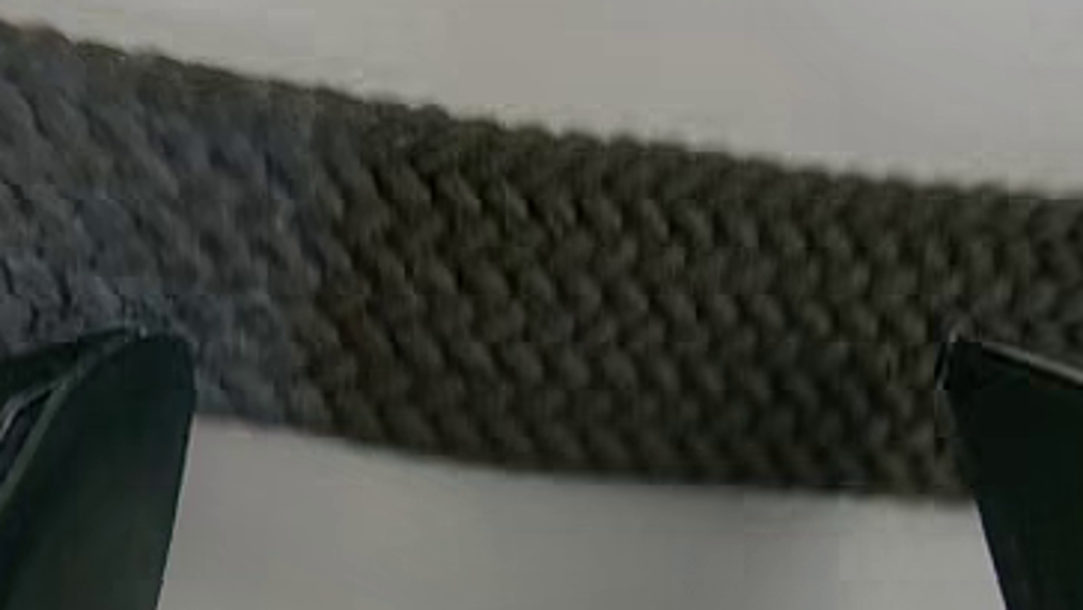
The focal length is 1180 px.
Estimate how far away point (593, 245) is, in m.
0.109
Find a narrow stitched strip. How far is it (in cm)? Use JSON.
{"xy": [394, 275], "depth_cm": 10.7}
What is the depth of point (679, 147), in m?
0.113
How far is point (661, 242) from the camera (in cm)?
10.8
